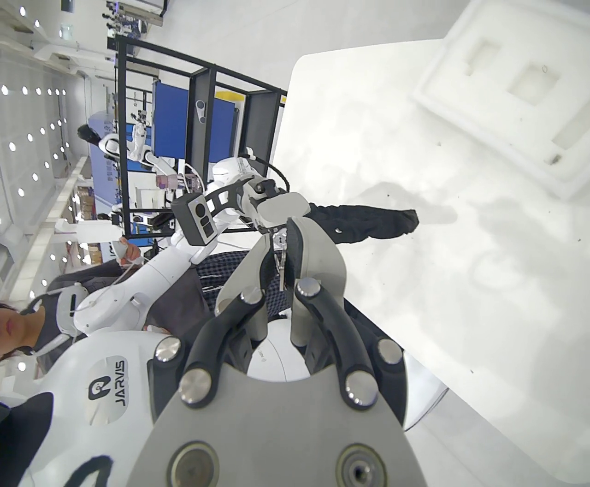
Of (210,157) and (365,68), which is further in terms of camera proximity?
(210,157)

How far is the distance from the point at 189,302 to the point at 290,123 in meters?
0.73

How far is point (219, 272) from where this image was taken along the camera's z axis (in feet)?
3.09

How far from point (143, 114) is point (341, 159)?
300.2cm

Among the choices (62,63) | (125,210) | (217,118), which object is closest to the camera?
(125,210)

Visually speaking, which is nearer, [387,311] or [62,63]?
[387,311]

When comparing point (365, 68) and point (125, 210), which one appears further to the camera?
point (125, 210)

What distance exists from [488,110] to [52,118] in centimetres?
763.6

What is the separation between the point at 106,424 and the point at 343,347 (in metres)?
0.37

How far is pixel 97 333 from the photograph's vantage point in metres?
0.37

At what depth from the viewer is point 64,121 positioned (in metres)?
4.83

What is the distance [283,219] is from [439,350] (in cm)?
44.3

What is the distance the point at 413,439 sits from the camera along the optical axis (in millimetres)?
1038

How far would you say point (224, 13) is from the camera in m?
2.39

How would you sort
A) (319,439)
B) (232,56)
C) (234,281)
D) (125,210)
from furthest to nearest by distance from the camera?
(232,56) > (125,210) > (234,281) > (319,439)

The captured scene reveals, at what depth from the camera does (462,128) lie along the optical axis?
34.2 centimetres

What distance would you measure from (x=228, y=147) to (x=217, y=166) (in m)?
1.90

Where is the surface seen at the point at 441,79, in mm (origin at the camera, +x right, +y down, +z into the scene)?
(276, -276, 360)

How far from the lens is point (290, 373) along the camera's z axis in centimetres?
48.6

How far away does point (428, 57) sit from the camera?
401mm

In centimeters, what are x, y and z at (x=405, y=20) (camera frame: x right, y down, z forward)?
(57.7, -102.5, 95.2)

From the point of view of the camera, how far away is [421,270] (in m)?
0.45

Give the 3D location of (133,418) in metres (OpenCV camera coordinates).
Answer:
(-0.198, 0.241, 0.269)
